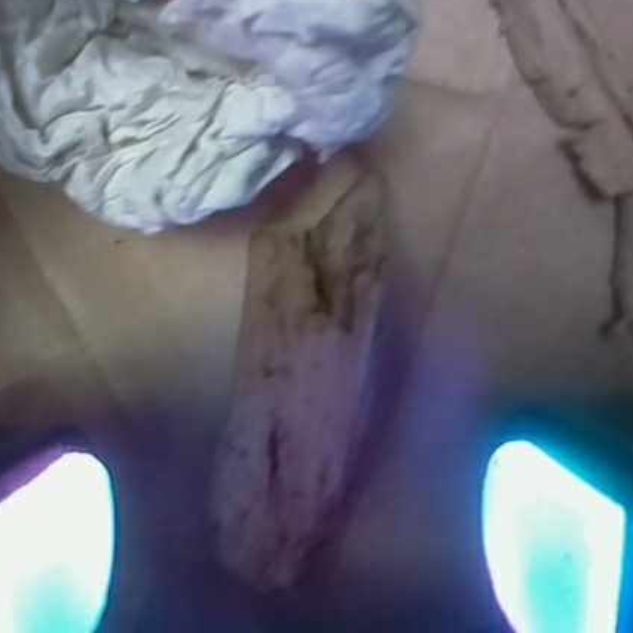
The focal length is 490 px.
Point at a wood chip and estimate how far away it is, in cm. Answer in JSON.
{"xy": [308, 382], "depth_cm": 7.0}
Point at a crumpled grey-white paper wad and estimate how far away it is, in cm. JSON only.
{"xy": [149, 54], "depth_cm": 5.6}
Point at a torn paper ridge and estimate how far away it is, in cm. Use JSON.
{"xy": [626, 219], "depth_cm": 6.9}
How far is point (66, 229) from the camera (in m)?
0.086
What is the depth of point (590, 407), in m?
0.076
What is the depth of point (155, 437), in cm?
9.1
